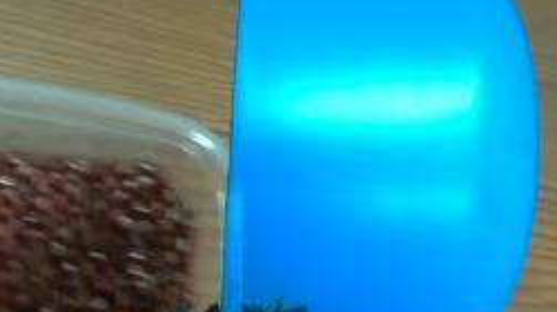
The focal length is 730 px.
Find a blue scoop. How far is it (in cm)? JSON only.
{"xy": [384, 172], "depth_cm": 9.5}
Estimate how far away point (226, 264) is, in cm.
8.9
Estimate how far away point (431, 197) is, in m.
0.096
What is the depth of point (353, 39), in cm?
9.8
